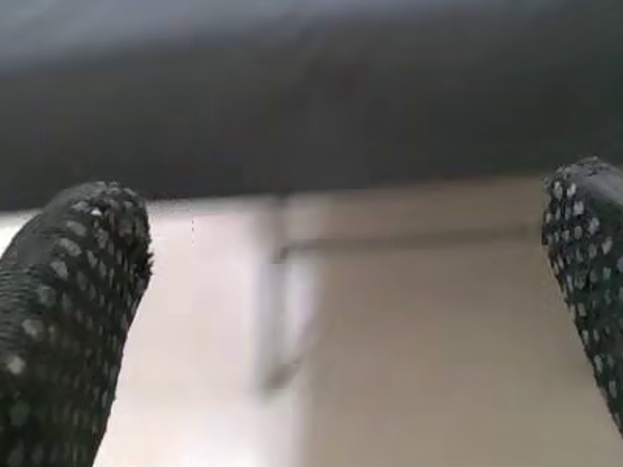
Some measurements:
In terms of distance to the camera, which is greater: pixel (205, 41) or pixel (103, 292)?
pixel (205, 41)

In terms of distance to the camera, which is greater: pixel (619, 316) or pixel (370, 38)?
pixel (370, 38)

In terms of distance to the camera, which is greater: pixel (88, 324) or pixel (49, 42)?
pixel (49, 42)

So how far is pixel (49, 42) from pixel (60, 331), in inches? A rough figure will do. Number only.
13

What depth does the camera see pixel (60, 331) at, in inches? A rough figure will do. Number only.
3

